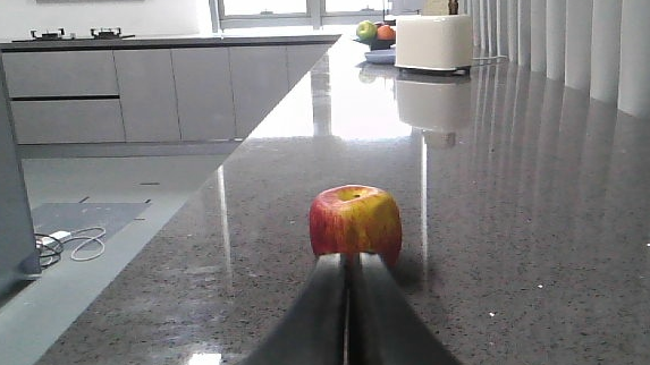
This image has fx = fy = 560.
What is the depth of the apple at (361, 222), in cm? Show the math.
Physical size ≈ 7.4 cm
Opposite edges: (308, 216), (402, 228)
Size in the image = √((402 − 308)² + (228 − 216)²) = 95 px
Depth = focal length × physical size / size in the image = 560 × 7.4 / 95 = 43.6 cm
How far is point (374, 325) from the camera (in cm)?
9.2
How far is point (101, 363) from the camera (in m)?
0.345
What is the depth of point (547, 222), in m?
0.541
